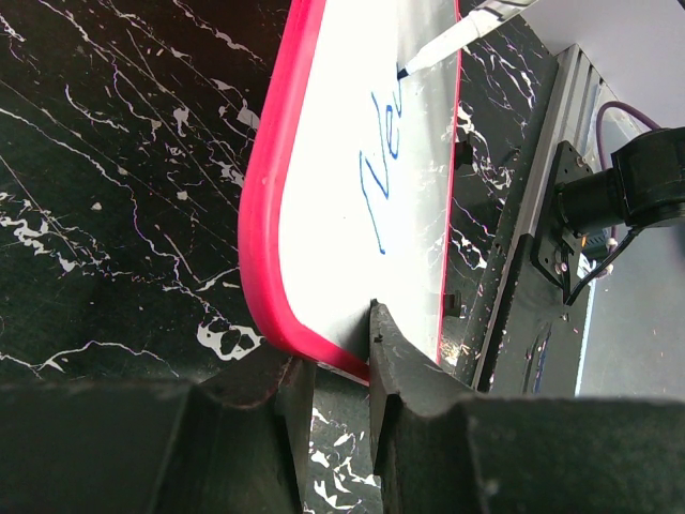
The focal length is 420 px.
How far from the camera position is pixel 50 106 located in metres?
0.235

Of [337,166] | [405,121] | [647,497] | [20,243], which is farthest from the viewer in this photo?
[20,243]

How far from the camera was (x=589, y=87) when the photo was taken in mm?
625

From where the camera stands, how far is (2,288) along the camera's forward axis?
0.677ft

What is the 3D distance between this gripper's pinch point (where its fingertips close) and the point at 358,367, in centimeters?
3.1

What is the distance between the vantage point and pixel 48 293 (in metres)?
0.216

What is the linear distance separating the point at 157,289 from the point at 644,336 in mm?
597

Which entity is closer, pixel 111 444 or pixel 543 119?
pixel 111 444

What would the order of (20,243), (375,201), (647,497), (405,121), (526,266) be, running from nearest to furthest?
1. (647,497)
2. (375,201)
3. (405,121)
4. (20,243)
5. (526,266)

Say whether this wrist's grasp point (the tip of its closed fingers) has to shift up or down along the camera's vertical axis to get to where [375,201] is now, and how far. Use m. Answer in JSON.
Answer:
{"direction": "up", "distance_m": 0.040}

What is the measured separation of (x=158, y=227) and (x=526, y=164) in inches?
16.40

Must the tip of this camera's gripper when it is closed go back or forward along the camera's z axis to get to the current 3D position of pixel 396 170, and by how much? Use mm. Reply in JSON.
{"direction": "forward", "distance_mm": 25}

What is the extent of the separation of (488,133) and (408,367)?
1.413 ft

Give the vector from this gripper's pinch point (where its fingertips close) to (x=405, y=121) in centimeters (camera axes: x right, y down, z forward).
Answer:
(2.9, -8.2, 3.7)

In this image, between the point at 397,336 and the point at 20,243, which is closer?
the point at 397,336

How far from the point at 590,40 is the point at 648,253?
0.330 meters

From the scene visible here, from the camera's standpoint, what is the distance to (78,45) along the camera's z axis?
250mm

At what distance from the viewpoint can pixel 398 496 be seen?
0.069 meters

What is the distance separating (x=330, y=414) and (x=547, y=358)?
257mm

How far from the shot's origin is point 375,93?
140 millimetres

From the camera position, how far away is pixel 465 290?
38.5 centimetres

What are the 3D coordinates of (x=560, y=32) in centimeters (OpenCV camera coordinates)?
(32.5, -34.3, 62.1)

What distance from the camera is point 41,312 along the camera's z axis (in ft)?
0.698

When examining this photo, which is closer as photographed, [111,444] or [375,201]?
[111,444]

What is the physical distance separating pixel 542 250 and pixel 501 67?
231mm

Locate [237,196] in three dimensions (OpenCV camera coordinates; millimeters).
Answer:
(-73, -44, 284)

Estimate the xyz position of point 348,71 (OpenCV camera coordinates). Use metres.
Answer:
(0.001, -0.051, 0.112)
